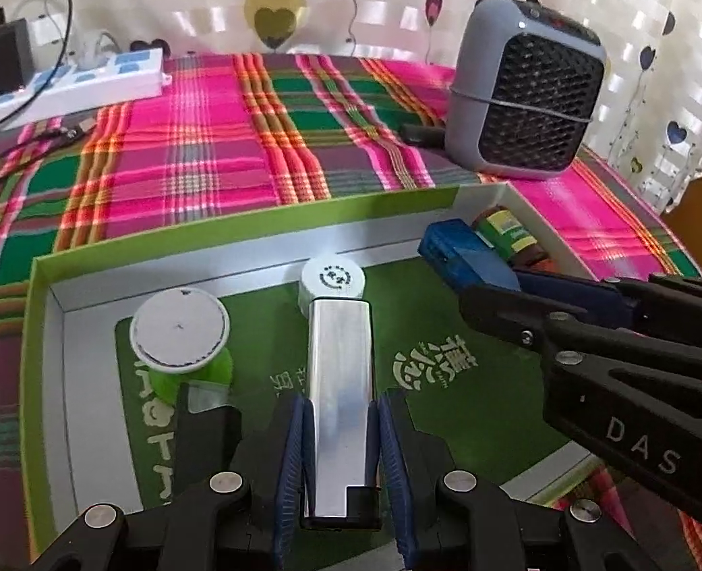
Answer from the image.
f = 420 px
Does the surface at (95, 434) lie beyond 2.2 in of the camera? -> Yes
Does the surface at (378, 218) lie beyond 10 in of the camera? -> No
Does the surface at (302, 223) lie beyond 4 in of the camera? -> Yes
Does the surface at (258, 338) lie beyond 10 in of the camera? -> No
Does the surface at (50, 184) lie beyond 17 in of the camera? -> No
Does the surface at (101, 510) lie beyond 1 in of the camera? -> Yes
